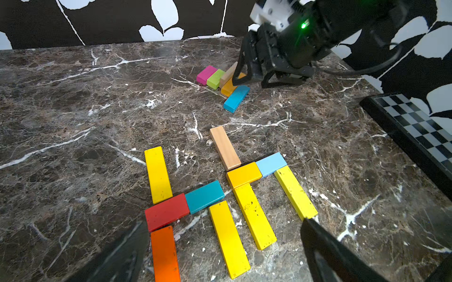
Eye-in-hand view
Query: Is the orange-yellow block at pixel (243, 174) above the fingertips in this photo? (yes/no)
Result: Yes.
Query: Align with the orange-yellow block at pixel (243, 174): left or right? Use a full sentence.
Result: To bring the tool in line with the orange-yellow block at pixel (243, 174), nudge it right.
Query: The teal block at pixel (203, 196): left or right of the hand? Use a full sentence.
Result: For alignment with the teal block at pixel (203, 196), the direction of travel is left.
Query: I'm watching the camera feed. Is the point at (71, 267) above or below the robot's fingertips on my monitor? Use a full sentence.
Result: The point at (71, 267) appears below the robot's fingertips in the picture.
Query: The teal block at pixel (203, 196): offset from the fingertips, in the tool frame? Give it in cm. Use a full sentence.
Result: It's 2.9 cm to the left, 10.7 cm down and 12.5 cm forward.
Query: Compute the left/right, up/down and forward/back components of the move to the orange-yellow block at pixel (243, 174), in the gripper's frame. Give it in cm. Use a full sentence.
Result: Move 3.9 cm to the right, 9.8 cm down and 16.4 cm forward.
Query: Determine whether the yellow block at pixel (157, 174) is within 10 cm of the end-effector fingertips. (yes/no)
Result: no
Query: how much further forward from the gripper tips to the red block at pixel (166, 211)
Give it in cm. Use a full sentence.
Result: The forward distance from the fingertips along the gripper's pointing direction to the red block at pixel (166, 211) is 10.1 cm.
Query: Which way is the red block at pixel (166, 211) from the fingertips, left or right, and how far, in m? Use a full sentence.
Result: The lateral move that lines the hand up with the red block at pixel (166, 211) is 0.082 m to the left.
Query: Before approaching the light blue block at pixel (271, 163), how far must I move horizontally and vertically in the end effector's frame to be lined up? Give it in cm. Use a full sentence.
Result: The gripper should go 9.5 cm to the right and 9.4 cm down.
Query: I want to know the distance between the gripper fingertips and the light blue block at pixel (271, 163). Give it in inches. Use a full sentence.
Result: Right now, the light blue block at pixel (271, 163) is 9.2 in from the gripper tips.
